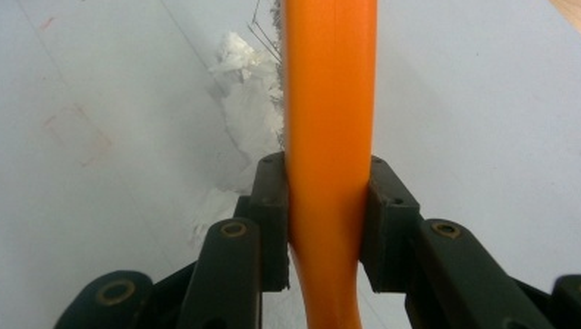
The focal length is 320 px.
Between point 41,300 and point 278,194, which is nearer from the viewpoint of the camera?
point 278,194

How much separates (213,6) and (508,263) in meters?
0.29

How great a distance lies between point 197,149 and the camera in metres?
0.22

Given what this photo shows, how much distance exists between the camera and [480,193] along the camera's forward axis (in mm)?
236

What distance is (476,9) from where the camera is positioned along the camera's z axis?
27.9 centimetres

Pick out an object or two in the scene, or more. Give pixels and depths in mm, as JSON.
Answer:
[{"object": "white paper", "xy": [238, 105], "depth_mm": 232}, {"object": "table", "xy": [496, 96], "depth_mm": 258}, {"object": "brush", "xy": [330, 96], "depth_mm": 77}]

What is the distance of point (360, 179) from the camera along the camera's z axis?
0.08 m

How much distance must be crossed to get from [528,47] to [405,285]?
0.30 meters

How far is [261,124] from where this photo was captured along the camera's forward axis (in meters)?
0.23

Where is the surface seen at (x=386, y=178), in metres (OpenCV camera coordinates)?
(0.027, 0.004, 0.089)

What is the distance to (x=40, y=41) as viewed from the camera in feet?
0.77

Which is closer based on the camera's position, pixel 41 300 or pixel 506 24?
pixel 41 300

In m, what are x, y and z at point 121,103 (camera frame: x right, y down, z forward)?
(-0.122, -0.044, 0.228)

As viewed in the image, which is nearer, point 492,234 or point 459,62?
point 492,234

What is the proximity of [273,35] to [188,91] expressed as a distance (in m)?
0.08

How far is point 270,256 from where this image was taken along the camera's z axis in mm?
78

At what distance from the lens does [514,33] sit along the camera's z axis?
0.28 meters

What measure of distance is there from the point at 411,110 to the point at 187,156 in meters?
0.17
